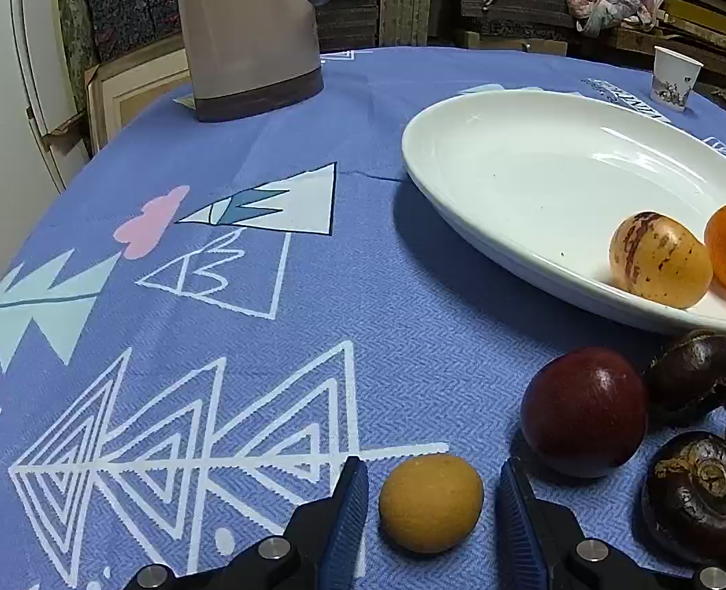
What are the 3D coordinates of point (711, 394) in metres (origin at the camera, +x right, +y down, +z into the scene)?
(0.109, 0.027, 0.096)

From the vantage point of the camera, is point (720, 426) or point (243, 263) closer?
point (720, 426)

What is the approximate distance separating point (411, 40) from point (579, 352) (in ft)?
4.72

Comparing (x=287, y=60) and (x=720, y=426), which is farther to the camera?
(x=287, y=60)

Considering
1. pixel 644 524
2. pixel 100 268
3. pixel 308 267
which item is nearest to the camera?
pixel 644 524

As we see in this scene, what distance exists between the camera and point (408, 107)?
14.73 inches

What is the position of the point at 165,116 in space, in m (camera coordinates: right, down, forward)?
(-0.262, -0.238, 0.474)

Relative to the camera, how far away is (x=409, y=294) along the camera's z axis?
0.596ft

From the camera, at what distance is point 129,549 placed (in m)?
0.11

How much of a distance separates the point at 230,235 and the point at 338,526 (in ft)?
0.62

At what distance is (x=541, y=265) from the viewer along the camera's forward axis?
134 millimetres

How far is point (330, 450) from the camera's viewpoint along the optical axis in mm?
131

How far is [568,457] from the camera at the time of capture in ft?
0.33

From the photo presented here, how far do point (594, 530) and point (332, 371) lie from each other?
107mm

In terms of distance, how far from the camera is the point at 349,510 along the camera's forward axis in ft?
0.31

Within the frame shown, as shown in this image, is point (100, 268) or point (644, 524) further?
point (100, 268)

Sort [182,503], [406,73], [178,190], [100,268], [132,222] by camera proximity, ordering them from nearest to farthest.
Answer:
1. [182,503]
2. [100,268]
3. [132,222]
4. [178,190]
5. [406,73]

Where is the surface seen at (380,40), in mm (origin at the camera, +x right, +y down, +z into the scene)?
(19, -865, 1242)

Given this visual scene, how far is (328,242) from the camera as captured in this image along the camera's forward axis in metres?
0.22

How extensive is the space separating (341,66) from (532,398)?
1.809 ft

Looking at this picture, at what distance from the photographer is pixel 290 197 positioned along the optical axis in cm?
25.9

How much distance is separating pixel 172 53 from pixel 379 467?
57.29 inches
